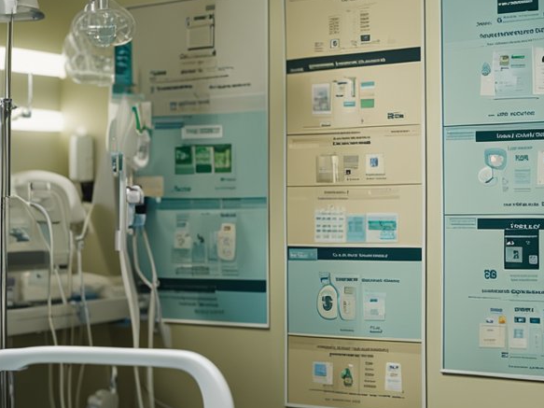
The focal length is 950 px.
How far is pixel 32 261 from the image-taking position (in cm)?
304

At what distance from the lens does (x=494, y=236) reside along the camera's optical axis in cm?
282

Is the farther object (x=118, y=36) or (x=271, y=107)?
(x=271, y=107)

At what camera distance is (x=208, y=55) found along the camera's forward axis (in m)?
3.42

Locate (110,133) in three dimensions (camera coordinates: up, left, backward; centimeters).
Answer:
(24, 54, -319)

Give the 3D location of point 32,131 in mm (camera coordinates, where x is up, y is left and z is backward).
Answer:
(285, 942, -3743)

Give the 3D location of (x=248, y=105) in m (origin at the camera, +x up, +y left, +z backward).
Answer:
(0.34, 0.08, -3.32)

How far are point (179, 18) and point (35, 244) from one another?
3.23 feet

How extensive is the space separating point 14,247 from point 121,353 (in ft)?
4.31

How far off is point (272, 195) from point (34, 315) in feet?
2.92

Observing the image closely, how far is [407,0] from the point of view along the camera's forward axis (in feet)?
9.80

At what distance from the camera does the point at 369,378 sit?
305 cm

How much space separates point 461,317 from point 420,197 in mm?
392

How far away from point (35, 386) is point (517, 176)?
197 centimetres

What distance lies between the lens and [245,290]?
331 centimetres

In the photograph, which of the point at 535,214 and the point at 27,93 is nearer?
the point at 535,214

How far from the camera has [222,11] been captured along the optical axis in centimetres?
338

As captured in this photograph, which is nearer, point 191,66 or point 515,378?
point 515,378

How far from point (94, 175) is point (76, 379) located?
804mm

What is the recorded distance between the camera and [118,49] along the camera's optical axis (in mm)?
3434

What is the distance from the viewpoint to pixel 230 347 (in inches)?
132
